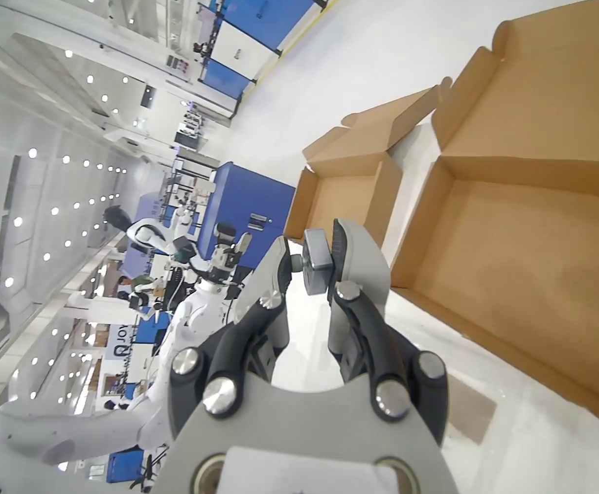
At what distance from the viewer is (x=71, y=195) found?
491.9cm

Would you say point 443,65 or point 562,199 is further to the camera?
point 443,65

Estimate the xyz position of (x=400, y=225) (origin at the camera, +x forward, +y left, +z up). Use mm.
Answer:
(453, -203, 43)

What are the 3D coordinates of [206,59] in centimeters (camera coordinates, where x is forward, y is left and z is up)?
(437.7, 182.5, 373.1)

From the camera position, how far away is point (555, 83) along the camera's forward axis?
25.3 centimetres

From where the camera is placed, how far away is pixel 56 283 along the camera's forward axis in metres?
4.906

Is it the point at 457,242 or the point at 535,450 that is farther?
the point at 457,242

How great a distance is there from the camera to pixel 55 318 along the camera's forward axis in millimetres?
4507

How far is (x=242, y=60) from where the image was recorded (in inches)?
168.22

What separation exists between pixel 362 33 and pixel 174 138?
5.452 m

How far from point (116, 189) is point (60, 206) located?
4.820 ft

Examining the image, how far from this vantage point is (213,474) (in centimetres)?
5.0

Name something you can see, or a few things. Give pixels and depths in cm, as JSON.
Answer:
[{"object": "small grey metal block", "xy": [317, 262], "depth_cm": 11.7}]

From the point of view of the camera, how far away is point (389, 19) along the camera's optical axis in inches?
65.24

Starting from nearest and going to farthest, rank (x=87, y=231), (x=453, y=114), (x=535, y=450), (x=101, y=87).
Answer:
(x=535, y=450)
(x=453, y=114)
(x=101, y=87)
(x=87, y=231)

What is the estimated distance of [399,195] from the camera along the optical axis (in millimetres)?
468

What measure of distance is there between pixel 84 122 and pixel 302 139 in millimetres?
5399

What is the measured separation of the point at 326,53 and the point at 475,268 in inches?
118.88
